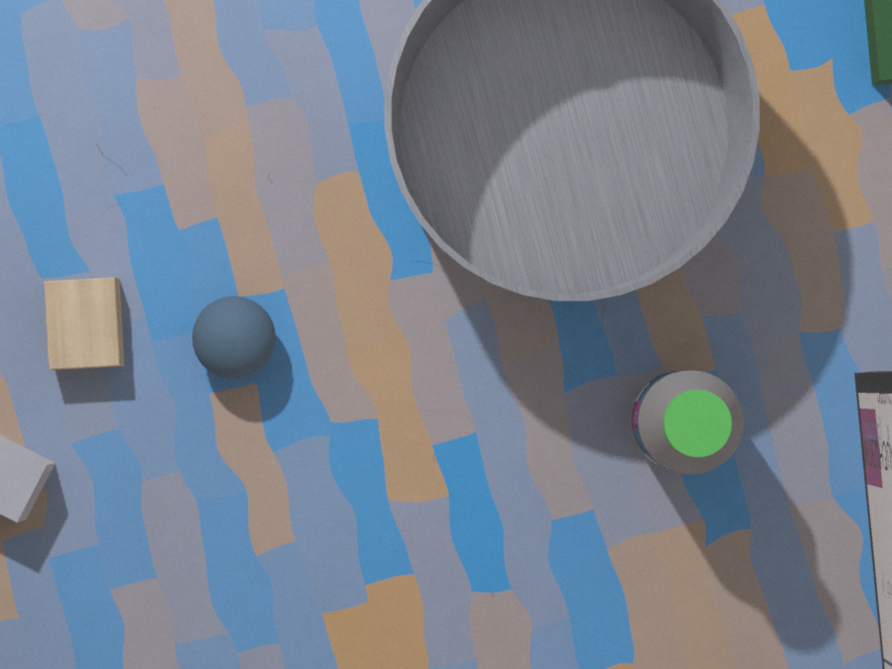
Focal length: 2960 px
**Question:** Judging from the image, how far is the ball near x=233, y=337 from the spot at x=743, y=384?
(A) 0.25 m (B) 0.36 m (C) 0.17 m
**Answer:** (A)

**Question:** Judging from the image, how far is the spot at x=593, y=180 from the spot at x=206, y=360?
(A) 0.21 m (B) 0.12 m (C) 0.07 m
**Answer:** (A)

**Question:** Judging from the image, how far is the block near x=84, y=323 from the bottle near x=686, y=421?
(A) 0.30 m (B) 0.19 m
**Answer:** (A)

